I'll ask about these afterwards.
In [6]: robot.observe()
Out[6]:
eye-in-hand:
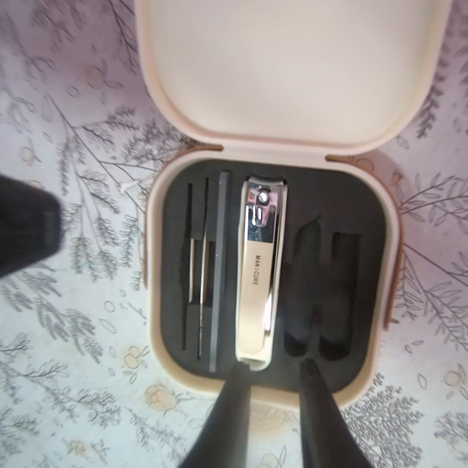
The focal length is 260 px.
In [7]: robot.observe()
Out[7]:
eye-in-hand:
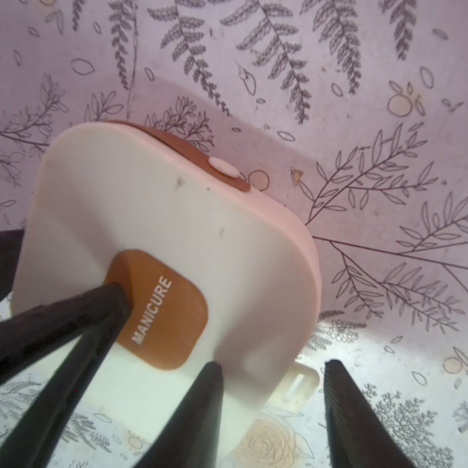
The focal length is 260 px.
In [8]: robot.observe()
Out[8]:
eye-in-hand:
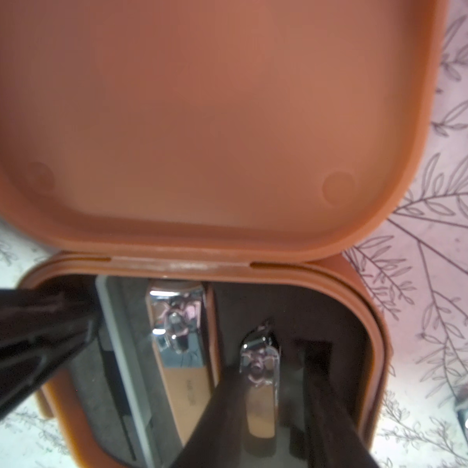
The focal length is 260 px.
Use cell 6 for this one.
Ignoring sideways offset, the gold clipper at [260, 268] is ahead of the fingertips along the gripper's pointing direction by 1.4 inches.
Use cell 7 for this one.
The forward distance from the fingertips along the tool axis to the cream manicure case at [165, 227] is 0.6 inches.
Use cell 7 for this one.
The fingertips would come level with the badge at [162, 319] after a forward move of 0.4 inches.
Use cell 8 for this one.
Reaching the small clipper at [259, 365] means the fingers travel 0.2 inches left, 0.6 inches up and 0.2 inches back.
